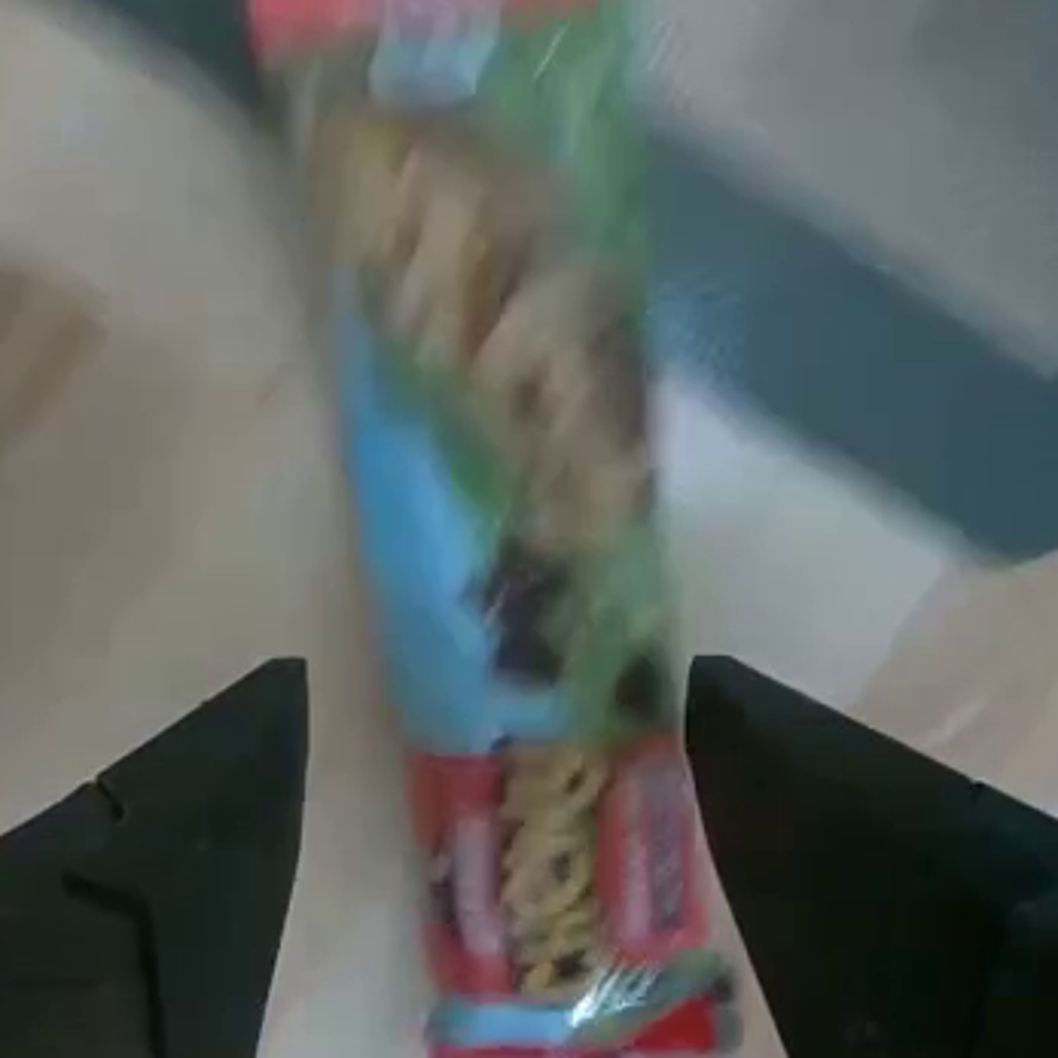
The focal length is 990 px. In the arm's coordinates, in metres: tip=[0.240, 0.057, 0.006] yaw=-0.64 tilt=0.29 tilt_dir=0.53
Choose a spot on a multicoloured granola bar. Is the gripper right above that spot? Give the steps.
Multicoloured granola bar: pixel (492, 458)
Spot straight below the gripper: (493, 687)
Gap right in the image ~ -0.001 m
Gap up in the image ~ 0.026 m
Image right, in the arm's axes = (cos(yaw), sin(yaw)) = (cos(-0.64), sin(-0.64)) = (0.802, -0.597)
Image up, in the arm's axes = (-sin(yaw), cos(yaw)) = (0.597, 0.802)
Move = gap right * image right + gap up * image up = -0.001 * (0.802, -0.597) + 0.026 * (0.597, 0.802) = (0.015, 0.021) m
Goal = tip + move = (0.240, 0.057) + (0.015, 0.021) = (0.255, 0.078) m
Distance to move = sqrt(0.015**2 + 0.021**2) = 0.026 m
Lined up (within 0.02 m)? 0.026 >= 0.02, so no
